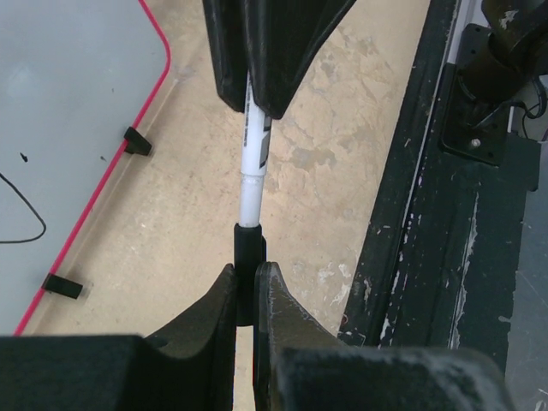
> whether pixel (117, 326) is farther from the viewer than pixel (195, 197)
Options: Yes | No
No
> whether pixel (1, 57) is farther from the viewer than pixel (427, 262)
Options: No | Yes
No
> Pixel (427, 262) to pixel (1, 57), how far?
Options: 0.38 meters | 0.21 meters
0.38 meters
